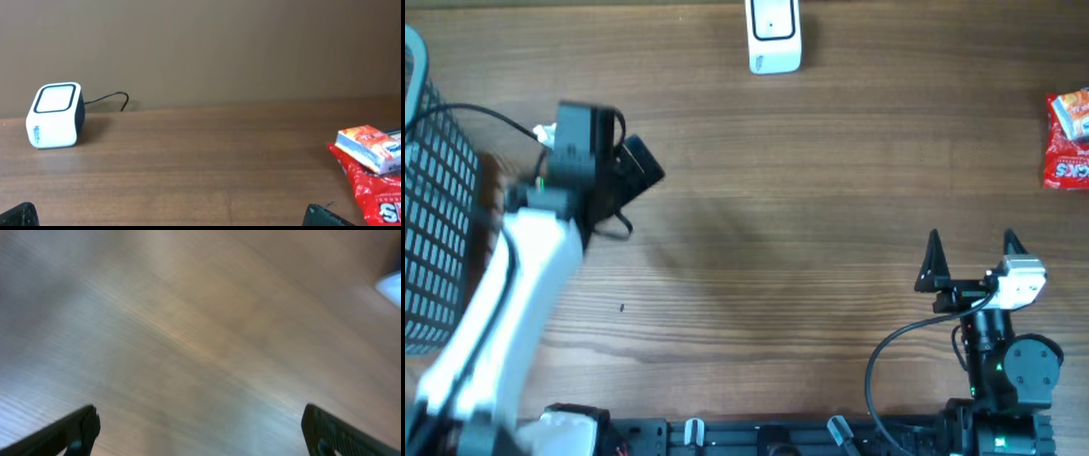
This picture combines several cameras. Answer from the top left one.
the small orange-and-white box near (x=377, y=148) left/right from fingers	right: 10.3 inches
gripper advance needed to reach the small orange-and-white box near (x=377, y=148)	9.0 inches
